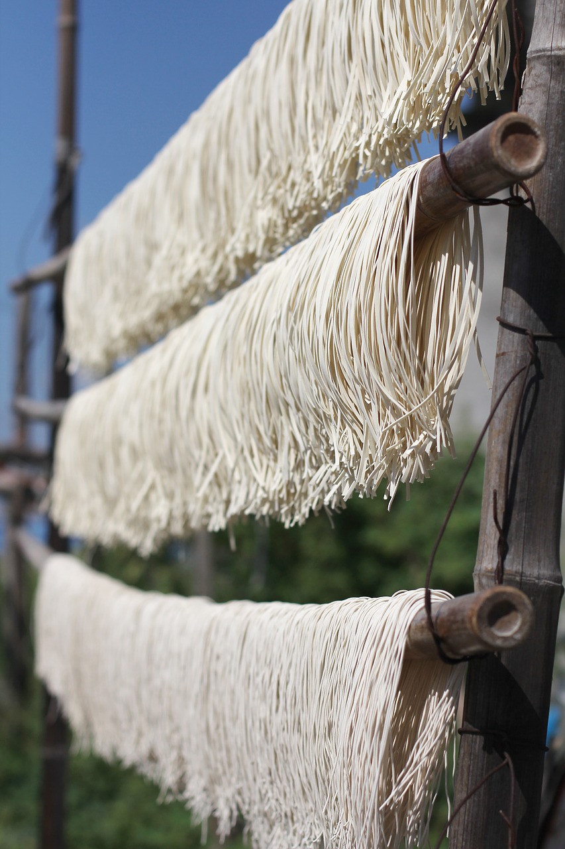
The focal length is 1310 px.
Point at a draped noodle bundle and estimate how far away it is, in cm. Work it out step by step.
Pixel: (284, 384)
Opposite edges: (60, 523), (477, 261)
Size in the image = √((477 − 60)² + (523 − 261)²) = 492 px
True size ≈ 64.4 cm
Depth = focal length × true size / size in the image = 1310 × 64.4 / 492 = 171.5 cm
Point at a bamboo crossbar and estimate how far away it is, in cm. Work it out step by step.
Pixel: (448, 616)
Opposite edges: (24, 552), (528, 629)
Size in the image = √((528 − 24)² + (629 − 552)²) = 510 px
True size ≈ 52.2 cm
Depth = focal length × true size / size in the image = 1310 × 52.2 / 510 = 134.1 cm
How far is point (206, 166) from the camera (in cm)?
216.3
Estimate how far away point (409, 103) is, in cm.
152.7
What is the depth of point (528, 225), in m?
1.45
